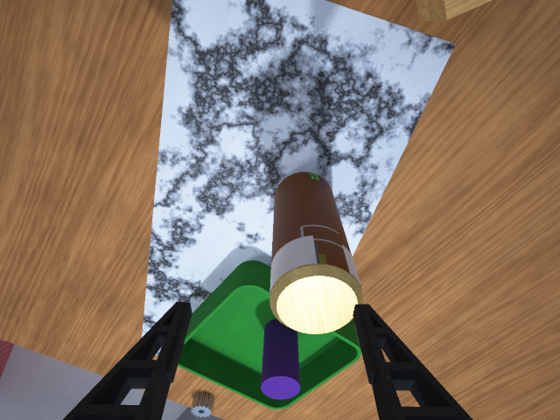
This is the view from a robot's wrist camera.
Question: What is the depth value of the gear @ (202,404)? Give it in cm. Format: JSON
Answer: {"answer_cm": 43.4}

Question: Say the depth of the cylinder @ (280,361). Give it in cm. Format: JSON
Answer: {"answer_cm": 32.1}

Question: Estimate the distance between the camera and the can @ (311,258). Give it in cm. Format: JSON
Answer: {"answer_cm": 17.3}

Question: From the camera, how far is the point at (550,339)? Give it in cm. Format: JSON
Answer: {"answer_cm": 38.9}

